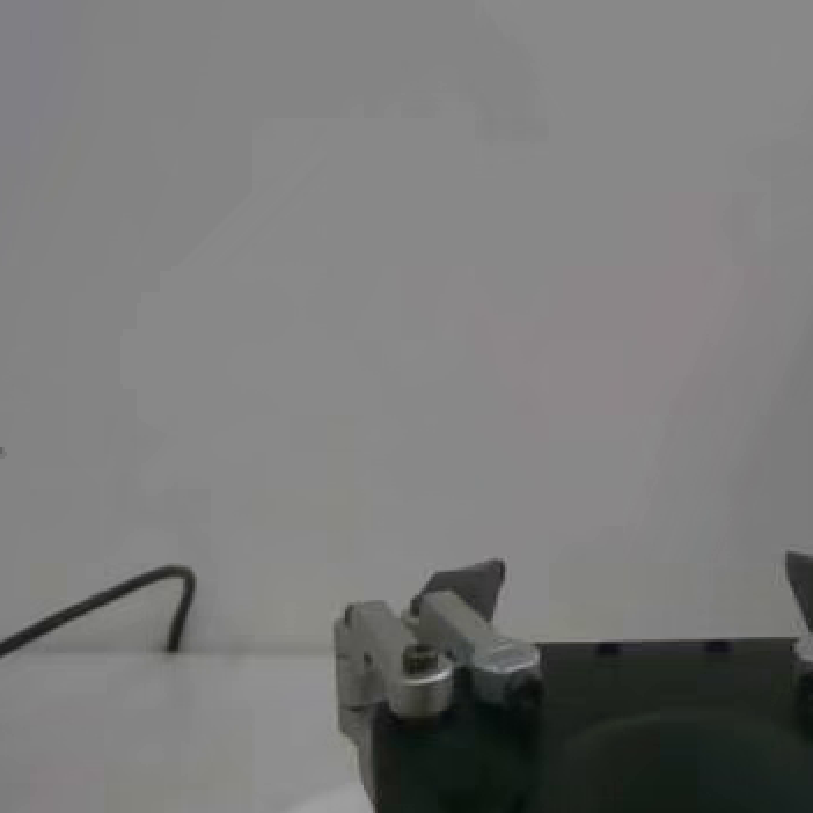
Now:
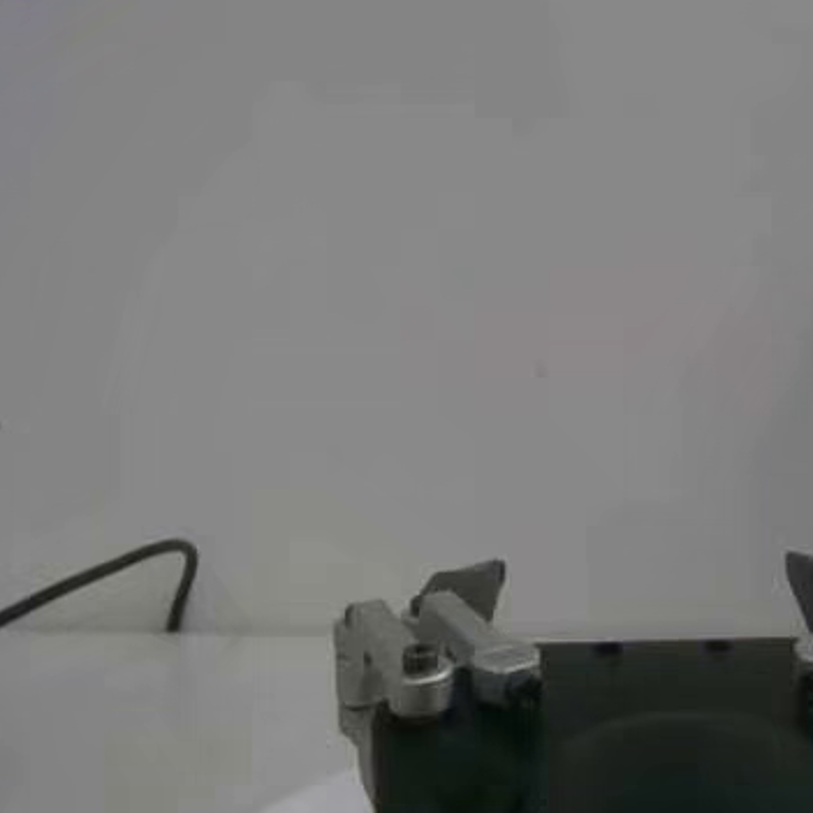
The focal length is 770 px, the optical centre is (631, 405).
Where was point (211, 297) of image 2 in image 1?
[209, 331]
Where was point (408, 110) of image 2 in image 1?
[399, 149]
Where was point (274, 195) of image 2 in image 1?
[270, 232]
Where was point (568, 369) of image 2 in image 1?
[555, 397]
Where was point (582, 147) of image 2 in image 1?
[567, 182]
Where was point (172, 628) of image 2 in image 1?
[172, 650]
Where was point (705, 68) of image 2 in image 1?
[686, 105]
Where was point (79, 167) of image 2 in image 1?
[82, 207]
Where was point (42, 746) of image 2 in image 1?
[49, 770]
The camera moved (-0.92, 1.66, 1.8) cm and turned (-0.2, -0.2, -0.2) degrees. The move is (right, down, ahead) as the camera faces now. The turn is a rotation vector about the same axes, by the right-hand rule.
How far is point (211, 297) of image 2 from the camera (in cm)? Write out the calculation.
Same point in image 1: (209, 331)
Lens distortion: small
Without the rotation = (209, 331) rotated by (0.2, 0.2, 0.2) degrees = (213, 327)
Parallax in y = 327 - 297 = 30 px
Pixels from centre = 327 - 405 = -78 px
Depth = (focal length * move down - pixels from centre * move ahead) / parallax = (770 * 1.66 - (-78) * 1.8) / 30 = (1278.2 - (-140.4)) / 30 = 1418.6 / 30 = 47.3 cm
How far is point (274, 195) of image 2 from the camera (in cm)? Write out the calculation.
Same point in image 1: (270, 232)
Lens distortion: small
Without the rotation = (270, 232) rotated by (0.2, 0.2, 0.2) degrees = (274, 228)
Parallax in y = 228 - 195 = 33 px
Pixels from centre = 228 - 405 = -177 px
Depth = (focal length * move down - pixels from centre * move ahead) / parallax = (770 * 1.66 - (-177) * 1.8) / 33 = (1278.2 - (-318.6)) / 33 = 1596.8 / 33 = 48.4 cm
